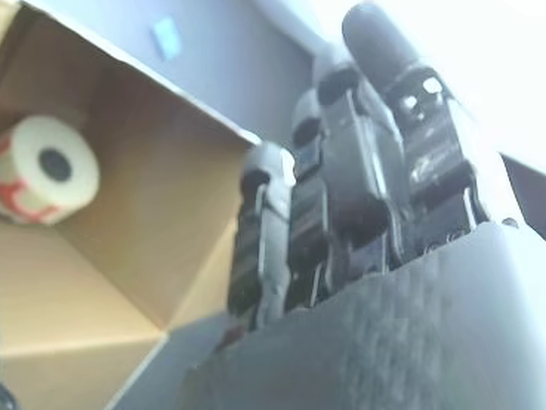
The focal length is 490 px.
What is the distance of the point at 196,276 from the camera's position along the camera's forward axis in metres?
0.32

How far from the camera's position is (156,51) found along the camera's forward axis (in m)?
0.39

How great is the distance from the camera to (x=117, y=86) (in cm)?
34.6

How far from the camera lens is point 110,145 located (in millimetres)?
348

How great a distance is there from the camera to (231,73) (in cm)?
45.9

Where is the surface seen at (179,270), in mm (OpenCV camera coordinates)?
(-61, 43, 320)

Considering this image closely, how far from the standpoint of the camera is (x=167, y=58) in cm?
40.5

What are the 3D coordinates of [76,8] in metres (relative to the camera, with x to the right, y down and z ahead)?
(-0.133, -0.133, 0.336)

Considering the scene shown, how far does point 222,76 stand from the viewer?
1.484ft

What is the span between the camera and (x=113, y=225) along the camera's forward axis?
0.34 meters

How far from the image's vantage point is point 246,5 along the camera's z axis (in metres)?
0.45

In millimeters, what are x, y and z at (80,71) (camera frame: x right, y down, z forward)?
(-132, -91, 339)
